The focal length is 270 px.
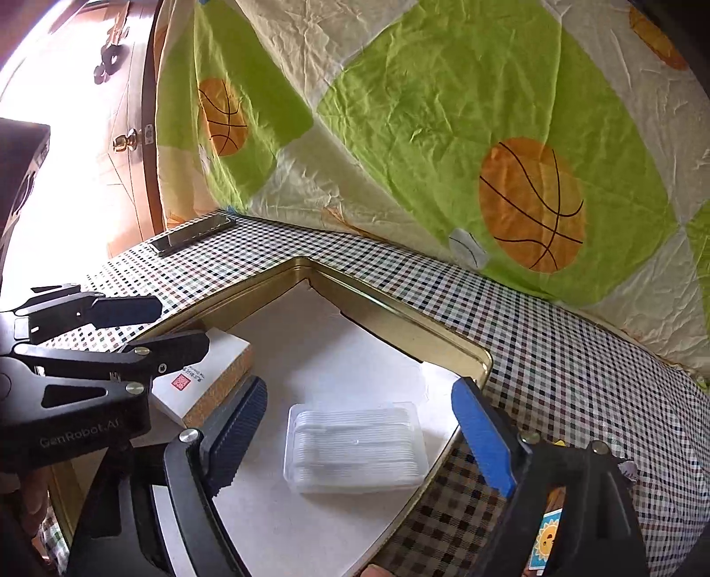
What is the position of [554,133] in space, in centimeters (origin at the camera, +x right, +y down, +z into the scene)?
(21.8, -19.2, 19.9)

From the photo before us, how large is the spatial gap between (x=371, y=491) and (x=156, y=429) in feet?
0.492

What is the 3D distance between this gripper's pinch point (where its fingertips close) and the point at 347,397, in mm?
68

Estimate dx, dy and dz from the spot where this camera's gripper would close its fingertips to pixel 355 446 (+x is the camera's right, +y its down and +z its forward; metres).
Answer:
(-0.003, 0.044, 0.013)

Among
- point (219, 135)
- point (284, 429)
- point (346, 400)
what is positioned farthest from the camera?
point (219, 135)

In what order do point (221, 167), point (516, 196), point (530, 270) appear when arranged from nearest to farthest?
point (516, 196), point (530, 270), point (221, 167)

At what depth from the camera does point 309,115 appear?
32.6 cm

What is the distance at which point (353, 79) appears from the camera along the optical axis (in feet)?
0.848

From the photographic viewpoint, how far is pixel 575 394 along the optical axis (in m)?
0.203

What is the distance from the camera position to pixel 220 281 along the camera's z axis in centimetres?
30.1

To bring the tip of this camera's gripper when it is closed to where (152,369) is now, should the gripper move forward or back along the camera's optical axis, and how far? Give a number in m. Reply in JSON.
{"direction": "back", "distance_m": 0.040}

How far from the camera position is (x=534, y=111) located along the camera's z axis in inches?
7.70

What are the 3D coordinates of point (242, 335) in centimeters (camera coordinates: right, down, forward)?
(-9.9, 2.5, 21.9)

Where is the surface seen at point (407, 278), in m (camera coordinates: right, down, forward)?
(0.063, -0.035, 0.344)

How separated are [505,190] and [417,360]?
0.221 meters

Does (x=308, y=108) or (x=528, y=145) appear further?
(x=308, y=108)

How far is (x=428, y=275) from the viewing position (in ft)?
1.148

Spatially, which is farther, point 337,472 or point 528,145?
point 528,145

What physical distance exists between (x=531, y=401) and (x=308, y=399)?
193 millimetres

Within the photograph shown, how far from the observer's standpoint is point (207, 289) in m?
0.286

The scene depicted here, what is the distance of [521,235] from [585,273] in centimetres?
10.8

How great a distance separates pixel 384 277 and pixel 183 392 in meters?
0.262

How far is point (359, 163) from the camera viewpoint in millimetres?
341

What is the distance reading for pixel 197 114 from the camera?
1.203 feet

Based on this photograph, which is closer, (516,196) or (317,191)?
(516,196)

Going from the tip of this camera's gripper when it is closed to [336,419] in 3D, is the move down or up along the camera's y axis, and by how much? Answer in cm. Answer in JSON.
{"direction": "down", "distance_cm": 3.2}

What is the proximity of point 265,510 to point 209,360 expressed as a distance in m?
0.106
